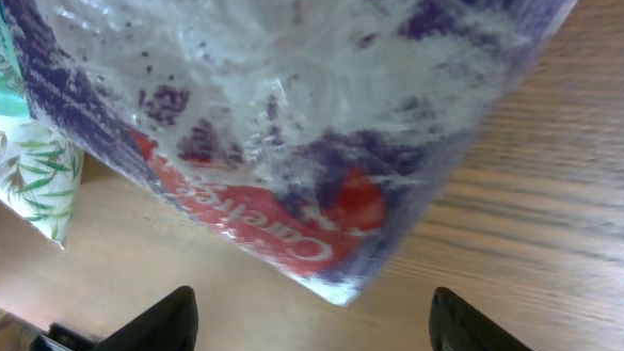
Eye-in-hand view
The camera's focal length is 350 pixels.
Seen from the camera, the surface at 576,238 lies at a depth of 0.115 m.
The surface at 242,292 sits 0.230 m from the camera.
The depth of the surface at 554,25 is 0.089 m.
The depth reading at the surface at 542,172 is 0.109 m.
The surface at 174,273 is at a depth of 0.259 m.
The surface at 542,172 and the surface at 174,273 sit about 0.244 m from each other.
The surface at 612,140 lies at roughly 0.096 m from the camera.
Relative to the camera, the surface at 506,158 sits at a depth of 0.112 m.
